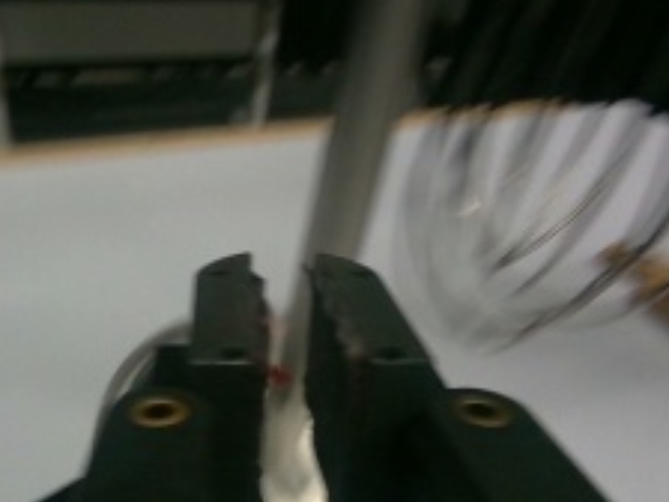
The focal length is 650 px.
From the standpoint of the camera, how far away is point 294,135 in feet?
1.655

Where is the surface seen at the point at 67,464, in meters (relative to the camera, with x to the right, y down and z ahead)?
(-0.097, 0.078, 0.220)

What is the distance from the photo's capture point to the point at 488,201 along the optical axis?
0.470 metres

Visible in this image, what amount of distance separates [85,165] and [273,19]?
1.515m

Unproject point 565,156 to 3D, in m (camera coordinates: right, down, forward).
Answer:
(0.182, -0.075, 0.566)

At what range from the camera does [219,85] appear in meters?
2.081

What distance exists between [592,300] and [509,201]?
0.109m

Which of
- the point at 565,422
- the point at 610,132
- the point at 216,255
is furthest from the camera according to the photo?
the point at 610,132

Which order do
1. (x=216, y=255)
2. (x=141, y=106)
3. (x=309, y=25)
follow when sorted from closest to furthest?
1. (x=216, y=255)
2. (x=141, y=106)
3. (x=309, y=25)

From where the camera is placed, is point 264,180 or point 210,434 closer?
point 210,434

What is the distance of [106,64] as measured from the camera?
5.457 feet

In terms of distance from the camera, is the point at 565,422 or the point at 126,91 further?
the point at 126,91

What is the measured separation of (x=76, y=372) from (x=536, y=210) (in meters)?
0.332

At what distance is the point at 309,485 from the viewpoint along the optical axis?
233 millimetres

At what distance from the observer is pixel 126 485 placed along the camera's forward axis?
0.188 feet

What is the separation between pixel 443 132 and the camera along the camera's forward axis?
559 mm

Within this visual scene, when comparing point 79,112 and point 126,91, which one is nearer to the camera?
point 79,112

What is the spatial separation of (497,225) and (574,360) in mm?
125

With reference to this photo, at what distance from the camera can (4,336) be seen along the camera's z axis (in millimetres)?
265

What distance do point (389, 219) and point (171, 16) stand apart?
1.425m

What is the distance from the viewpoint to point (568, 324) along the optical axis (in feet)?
1.197

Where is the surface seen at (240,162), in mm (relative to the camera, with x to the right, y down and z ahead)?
(-66, -61, 449)

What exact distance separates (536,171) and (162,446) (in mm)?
500
